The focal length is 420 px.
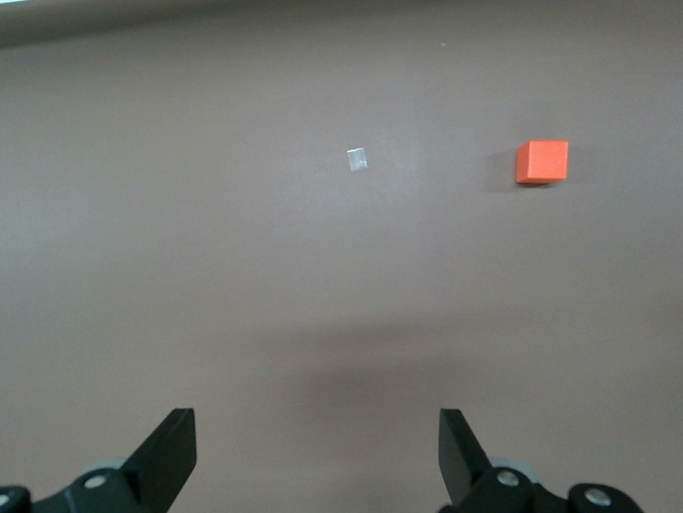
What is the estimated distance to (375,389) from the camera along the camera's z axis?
0.616m

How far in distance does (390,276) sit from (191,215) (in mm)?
306

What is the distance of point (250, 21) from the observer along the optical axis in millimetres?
583

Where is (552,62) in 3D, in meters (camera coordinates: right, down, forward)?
(0.284, -0.271, 0.561)

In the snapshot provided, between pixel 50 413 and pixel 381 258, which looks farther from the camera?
pixel 50 413

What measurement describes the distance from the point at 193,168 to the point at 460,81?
40.1 centimetres

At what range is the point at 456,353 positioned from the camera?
0.604 metres

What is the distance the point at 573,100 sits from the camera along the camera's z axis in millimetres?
563

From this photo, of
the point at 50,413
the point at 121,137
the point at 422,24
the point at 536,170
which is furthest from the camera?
the point at 50,413

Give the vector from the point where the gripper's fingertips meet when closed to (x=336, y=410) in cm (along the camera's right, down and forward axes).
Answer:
(-0.2, 16.3, 45.7)

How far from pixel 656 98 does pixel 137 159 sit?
29.00 inches

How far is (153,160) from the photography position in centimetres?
60.9

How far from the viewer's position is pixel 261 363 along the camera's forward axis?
2.044ft

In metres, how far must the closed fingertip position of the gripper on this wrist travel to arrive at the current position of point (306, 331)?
0.455

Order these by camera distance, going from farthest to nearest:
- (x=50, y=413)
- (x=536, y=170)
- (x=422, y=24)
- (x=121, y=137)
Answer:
1. (x=50, y=413)
2. (x=121, y=137)
3. (x=422, y=24)
4. (x=536, y=170)

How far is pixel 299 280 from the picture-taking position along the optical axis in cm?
61.0

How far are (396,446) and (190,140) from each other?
54.7 centimetres

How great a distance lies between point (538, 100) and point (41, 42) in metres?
0.723

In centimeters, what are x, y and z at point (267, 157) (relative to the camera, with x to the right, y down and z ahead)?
(-11.2, -14.9, 59.8)

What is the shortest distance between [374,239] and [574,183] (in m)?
0.290

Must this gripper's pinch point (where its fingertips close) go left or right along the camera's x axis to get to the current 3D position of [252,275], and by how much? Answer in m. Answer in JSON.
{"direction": "left", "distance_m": 0.127}

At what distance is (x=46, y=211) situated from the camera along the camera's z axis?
2.055 feet

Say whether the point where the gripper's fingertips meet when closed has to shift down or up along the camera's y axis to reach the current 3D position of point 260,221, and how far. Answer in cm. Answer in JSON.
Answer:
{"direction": "up", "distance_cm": 12.0}

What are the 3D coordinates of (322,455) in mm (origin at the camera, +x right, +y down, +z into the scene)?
(-34, 297, 628)

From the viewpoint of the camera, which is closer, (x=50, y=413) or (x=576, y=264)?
(x=576, y=264)

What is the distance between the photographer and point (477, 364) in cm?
60.3
